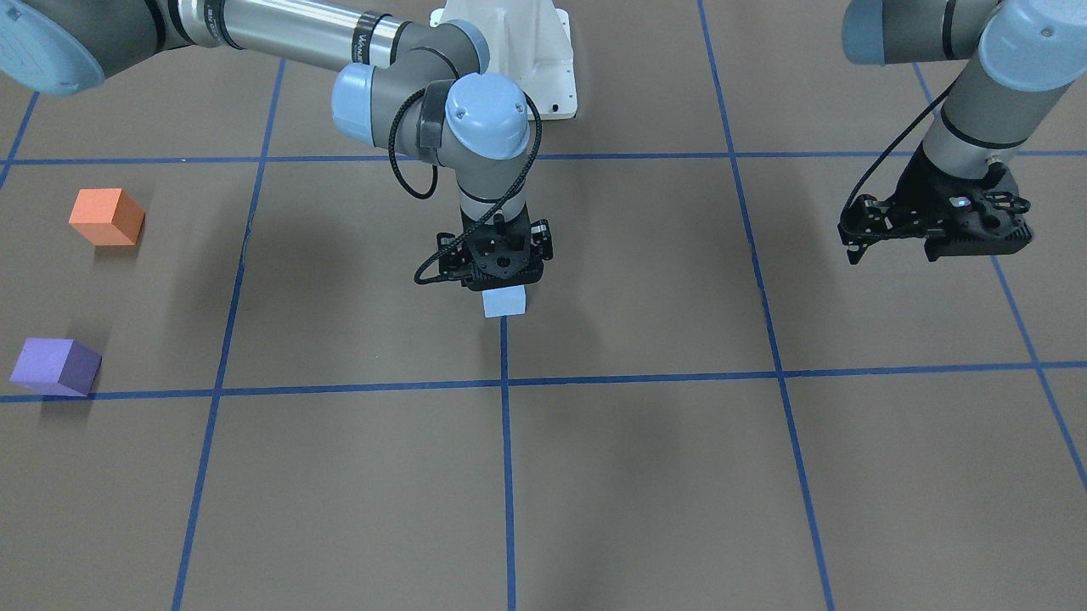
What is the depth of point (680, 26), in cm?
114.6
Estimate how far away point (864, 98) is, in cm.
109.1
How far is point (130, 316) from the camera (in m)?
0.845
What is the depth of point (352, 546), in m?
0.736
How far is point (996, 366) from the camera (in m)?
0.884
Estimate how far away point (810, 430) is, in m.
0.828
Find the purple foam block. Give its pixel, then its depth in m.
(60, 366), 0.755 m
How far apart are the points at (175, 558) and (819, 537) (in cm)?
81.7
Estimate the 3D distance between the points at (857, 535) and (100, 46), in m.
1.065
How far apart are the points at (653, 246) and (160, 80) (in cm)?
89.8
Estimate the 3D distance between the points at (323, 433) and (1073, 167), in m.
1.350
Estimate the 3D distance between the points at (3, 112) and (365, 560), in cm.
96.1
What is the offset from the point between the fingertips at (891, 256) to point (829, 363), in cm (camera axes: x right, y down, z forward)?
0.4, 14.5, 16.4
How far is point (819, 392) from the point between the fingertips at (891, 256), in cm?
23.2
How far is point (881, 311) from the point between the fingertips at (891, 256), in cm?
23.9
